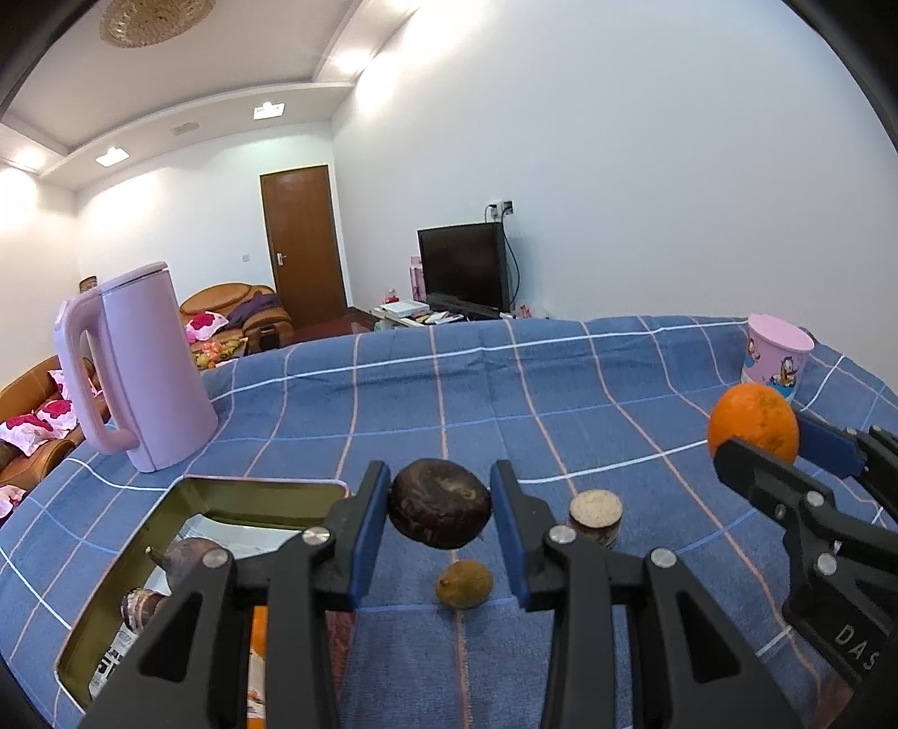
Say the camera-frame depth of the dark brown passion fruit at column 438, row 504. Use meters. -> 0.105 meters
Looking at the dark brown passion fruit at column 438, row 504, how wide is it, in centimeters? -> 3.5 centimeters
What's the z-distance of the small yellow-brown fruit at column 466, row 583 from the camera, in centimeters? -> 14.5 centimeters
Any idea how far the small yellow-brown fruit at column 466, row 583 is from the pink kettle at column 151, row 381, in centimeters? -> 34.5 centimeters
